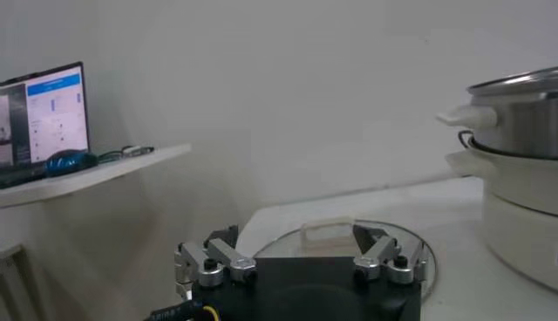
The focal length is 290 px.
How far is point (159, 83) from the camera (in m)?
0.78
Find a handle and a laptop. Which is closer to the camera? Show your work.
Handle: at (477, 117), depth ≈ 30.9 cm
Laptop: at (44, 105), depth ≈ 73.5 cm
Compare the depths: 30.9 < 73.5
Closer: handle
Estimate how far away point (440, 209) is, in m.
0.54
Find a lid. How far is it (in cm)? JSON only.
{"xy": [539, 80], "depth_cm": 25.1}
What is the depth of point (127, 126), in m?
0.82
